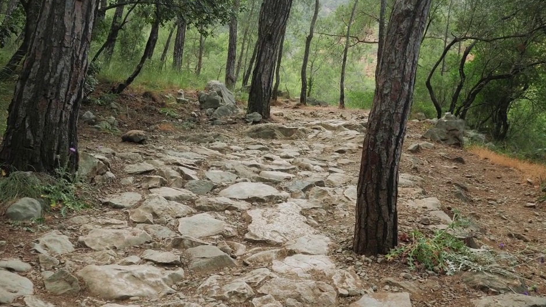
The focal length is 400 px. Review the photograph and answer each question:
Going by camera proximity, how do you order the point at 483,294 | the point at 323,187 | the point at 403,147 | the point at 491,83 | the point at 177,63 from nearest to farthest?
the point at 483,294
the point at 323,187
the point at 403,147
the point at 177,63
the point at 491,83

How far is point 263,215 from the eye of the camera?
13.3 feet

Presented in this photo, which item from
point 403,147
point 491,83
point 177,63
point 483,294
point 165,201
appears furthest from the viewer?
point 491,83

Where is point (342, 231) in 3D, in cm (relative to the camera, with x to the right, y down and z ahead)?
(66, 74, 384)

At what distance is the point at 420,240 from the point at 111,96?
6.61 m

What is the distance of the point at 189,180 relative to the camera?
4.77m

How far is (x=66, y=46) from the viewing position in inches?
143

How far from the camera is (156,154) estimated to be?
221 inches

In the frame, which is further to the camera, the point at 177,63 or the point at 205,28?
the point at 177,63

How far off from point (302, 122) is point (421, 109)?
10427 mm

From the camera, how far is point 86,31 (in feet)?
12.3

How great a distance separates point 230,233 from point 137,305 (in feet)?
4.48

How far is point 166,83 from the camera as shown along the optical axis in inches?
400

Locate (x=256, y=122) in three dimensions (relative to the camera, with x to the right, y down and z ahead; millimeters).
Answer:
(-369, -655, 8697)

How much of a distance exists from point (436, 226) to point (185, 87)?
26.7 ft

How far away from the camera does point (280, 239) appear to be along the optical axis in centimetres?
353

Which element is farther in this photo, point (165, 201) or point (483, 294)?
point (165, 201)

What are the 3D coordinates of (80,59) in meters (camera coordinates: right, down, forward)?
(-1.80, -0.87, 3.75)

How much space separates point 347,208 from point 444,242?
129 centimetres

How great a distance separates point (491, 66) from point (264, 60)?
919cm

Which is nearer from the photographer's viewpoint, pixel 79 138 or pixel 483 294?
pixel 483 294

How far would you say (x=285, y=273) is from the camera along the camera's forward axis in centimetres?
289

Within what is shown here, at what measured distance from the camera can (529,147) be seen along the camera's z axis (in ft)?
57.6
